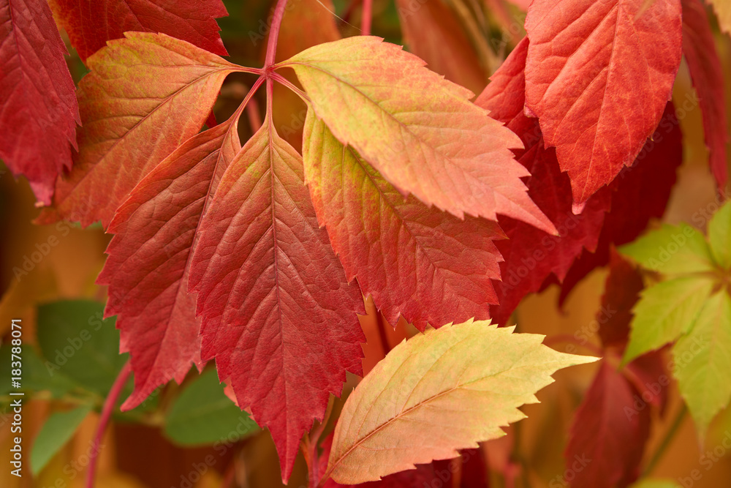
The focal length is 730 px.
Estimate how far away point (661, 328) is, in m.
0.297
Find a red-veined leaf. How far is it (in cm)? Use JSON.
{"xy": [163, 260], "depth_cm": 21.8}
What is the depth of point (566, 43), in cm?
20.6
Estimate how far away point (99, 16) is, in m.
0.218
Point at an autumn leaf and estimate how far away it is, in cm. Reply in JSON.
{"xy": [273, 294], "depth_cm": 20.8}
